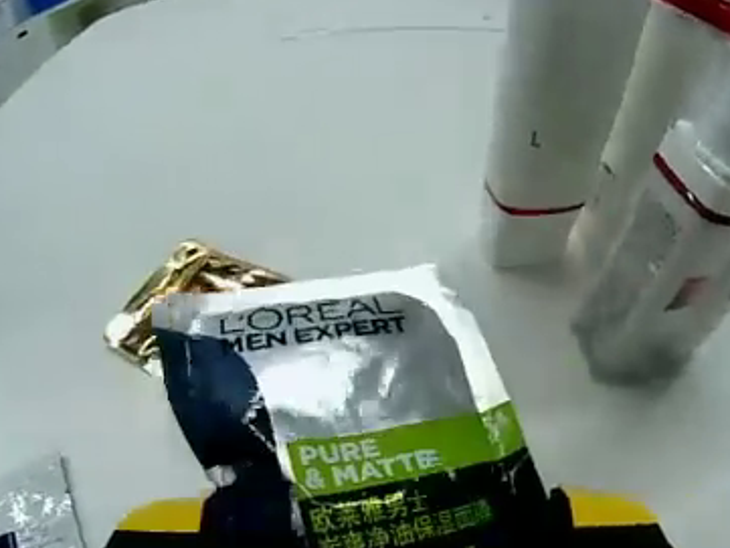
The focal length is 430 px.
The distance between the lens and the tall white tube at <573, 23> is 0.100 m.
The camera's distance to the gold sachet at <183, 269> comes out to 0.187 m.
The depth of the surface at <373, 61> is 0.336 m.
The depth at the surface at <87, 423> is 0.137 m.
